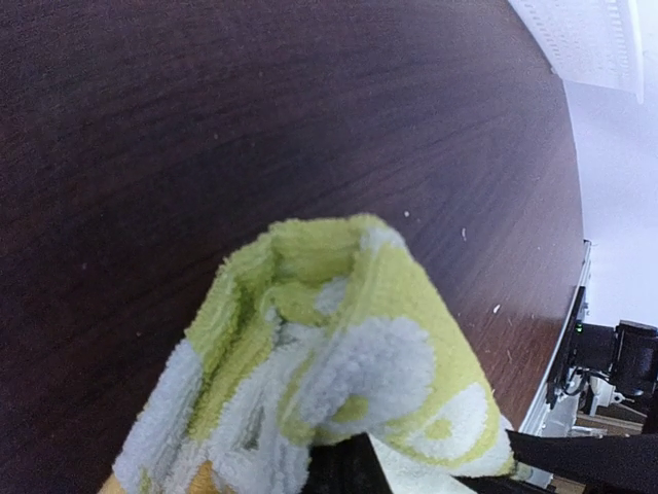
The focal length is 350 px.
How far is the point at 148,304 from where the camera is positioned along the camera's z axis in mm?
71

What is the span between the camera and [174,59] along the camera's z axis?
69 mm

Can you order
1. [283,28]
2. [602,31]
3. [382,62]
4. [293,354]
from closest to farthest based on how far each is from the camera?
[293,354], [283,28], [382,62], [602,31]

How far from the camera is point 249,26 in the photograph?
3.19 inches

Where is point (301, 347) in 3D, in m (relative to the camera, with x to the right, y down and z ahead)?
(-0.007, 0.017, 0.065)

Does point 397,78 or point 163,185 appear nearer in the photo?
point 163,185

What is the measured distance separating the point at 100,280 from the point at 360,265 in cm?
5.6

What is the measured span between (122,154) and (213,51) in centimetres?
3.6

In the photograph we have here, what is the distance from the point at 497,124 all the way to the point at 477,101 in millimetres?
29

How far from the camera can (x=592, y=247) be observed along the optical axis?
0.519m

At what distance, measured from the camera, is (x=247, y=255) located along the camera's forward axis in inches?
3.08

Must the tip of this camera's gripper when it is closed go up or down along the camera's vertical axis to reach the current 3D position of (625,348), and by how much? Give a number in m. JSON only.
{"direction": "down", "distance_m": 0.062}

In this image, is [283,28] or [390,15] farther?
[390,15]

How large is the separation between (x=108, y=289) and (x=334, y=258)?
0.050 meters

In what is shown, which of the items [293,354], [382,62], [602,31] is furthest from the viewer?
[602,31]

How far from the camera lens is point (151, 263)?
0.234 feet

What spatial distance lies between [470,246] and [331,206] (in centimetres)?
9.6

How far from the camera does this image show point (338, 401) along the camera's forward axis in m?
0.058

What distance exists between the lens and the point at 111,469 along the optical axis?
0.206 feet

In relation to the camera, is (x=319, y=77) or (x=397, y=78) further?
(x=397, y=78)

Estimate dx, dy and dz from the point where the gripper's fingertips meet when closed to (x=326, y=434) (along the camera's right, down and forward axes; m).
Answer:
(-0.003, -0.019, -0.032)

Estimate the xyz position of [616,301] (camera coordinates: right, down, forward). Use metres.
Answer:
(0.577, 0.090, 0.552)

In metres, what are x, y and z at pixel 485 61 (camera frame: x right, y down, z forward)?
(0.094, -0.125, 0.183)

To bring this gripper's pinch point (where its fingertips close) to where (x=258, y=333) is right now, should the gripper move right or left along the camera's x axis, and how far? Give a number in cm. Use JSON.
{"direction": "left", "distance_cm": 1.8}

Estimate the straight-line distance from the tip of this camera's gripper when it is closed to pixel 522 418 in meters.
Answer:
0.298

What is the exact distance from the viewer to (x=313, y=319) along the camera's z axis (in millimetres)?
66

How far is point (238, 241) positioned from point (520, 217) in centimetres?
21.4
